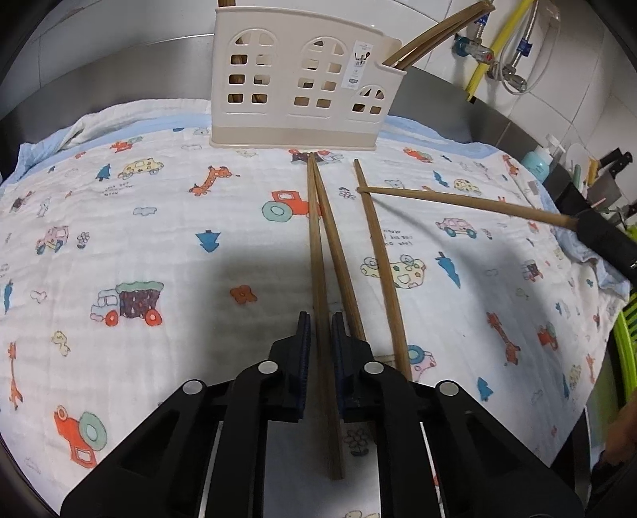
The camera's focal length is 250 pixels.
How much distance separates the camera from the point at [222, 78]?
~158 millimetres.

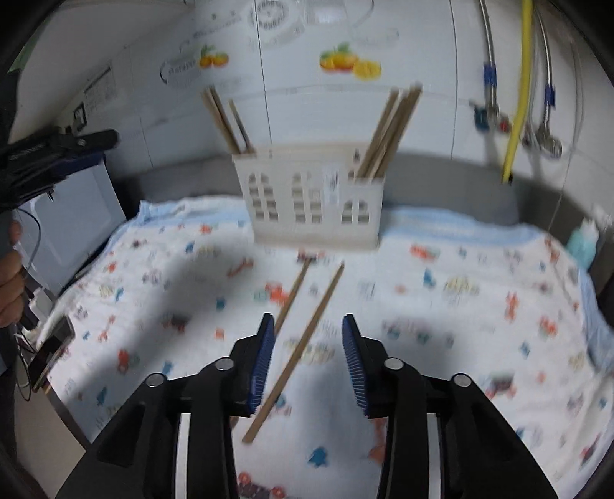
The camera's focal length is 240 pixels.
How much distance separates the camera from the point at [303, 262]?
~324 millimetres.

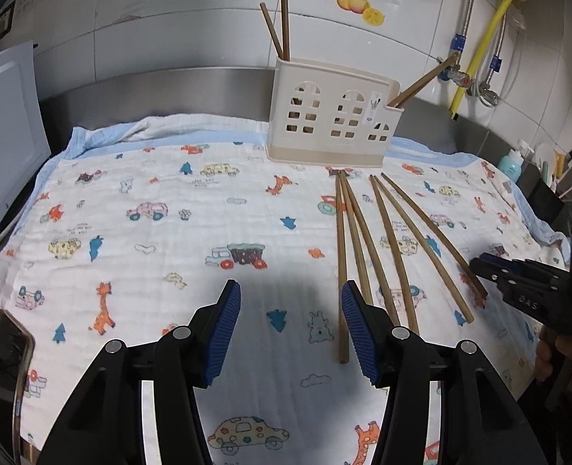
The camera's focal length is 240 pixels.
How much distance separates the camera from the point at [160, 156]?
~309 millimetres.

